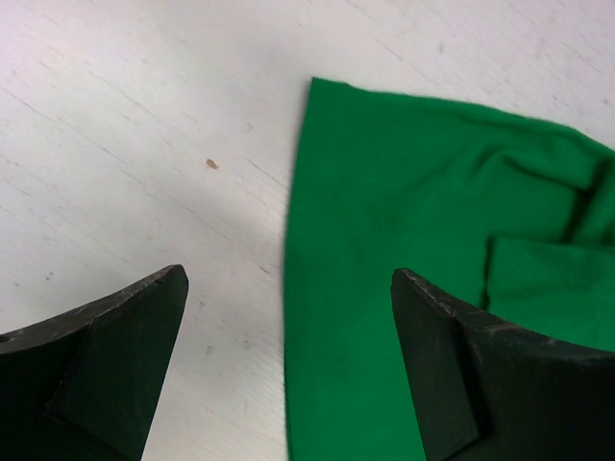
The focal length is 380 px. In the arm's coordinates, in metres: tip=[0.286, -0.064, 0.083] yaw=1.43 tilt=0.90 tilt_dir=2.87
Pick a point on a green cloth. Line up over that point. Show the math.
Green cloth: pixel (487, 201)
Going straight down, the gripper lands at: (272, 263)
Gap right in the picture ≈ 0.130 m
Gap up in the picture ≈ 0.038 m
Picture right, in the arm's axes = (cos(yaw), sin(yaw)) = (cos(1.43), sin(1.43)) = (0.140, 0.990)
Picture up, in the arm's axes = (-sin(yaw), cos(yaw)) = (-0.990, 0.140)
Move = gap right × picture right + gap up × picture up = 0.130 × (0.140, 0.990) + 0.038 × (-0.990, 0.140) = (-0.019, 0.134) m
New position = tip + move = (0.286, -0.064) + (-0.019, 0.134) = (0.267, 0.070) m
Distance to move = √((-0.019)² + 0.134²) = 0.135 m
Lined up before the move (within 0.02 m)? 0.135 ≥ 0.02, so no
